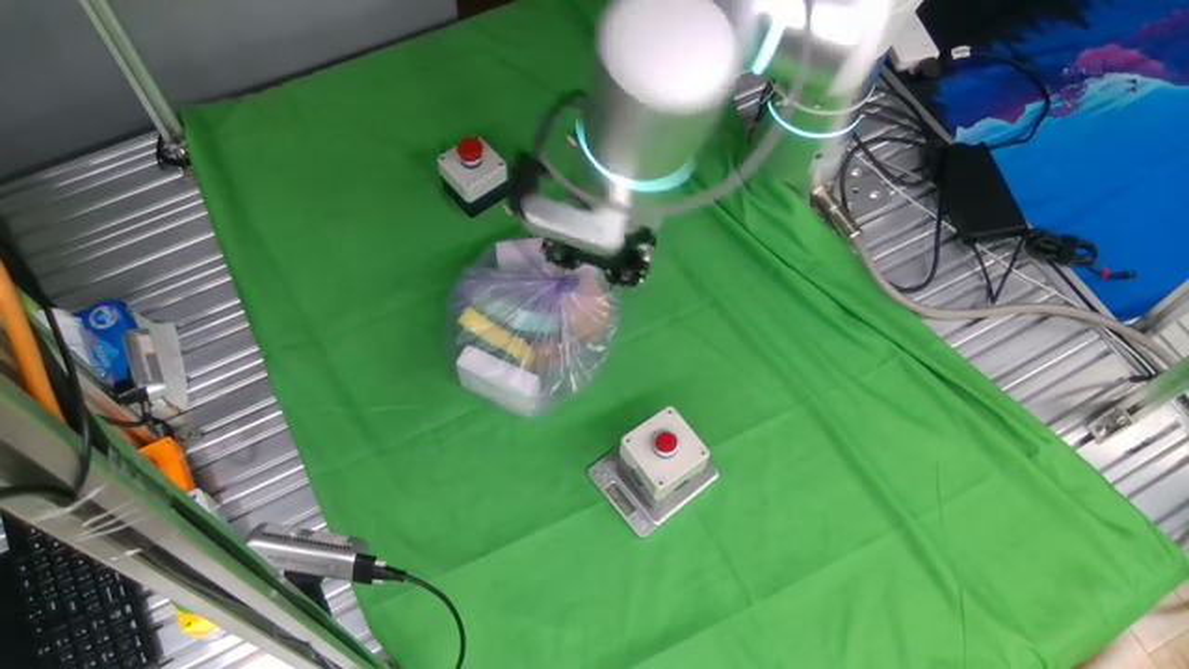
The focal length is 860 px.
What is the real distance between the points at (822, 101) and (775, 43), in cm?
41.0
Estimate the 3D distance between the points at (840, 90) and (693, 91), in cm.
17.8
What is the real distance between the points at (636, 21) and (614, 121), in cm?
8.3
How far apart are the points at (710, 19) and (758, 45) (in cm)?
9.2
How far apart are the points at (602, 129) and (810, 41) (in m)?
0.170
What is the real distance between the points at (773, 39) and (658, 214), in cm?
17.1
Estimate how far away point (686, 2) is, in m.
0.539
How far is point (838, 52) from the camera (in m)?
0.640
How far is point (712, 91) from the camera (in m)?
0.554
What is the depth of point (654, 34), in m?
0.533
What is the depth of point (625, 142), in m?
0.615
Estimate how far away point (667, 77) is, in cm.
53.6
